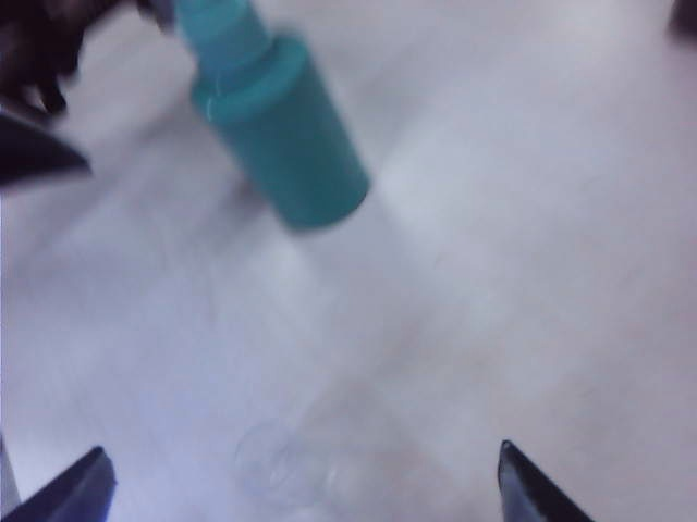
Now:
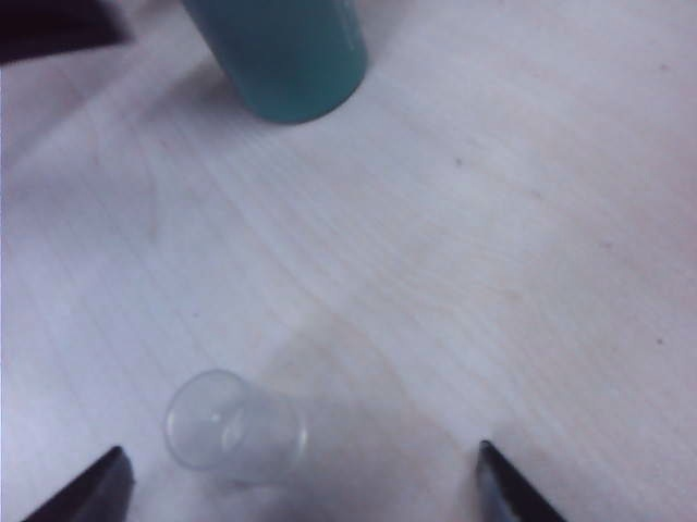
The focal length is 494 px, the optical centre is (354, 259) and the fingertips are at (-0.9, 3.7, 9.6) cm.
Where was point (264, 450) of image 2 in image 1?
[304, 483]
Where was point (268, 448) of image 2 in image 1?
[306, 482]
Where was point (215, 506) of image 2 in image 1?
out of view
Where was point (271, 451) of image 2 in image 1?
[309, 484]
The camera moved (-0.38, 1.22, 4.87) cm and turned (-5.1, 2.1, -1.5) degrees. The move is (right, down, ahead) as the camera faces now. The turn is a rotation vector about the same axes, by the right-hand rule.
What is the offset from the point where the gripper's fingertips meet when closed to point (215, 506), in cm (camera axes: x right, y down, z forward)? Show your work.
Same point in image 1: out of view, so can't triangulate
Depth by eye ≈ 11.7 cm
Right of the camera = (x - centre x) * depth / focal length = (215 - 354) * 11.7 / 494 = -3.3 cm
Down from the camera = (y - centre y) * depth / focal length = (506 - 259) * 11.7 / 494 = 5.8 cm
From the fingertips = (right, down, depth) - fingertips = (-3.3, 5.8, 11.7) - (-0.9, 3.7, 9.6) = (-2.4, 2.1, 2.1) cm
Between the fingers? no
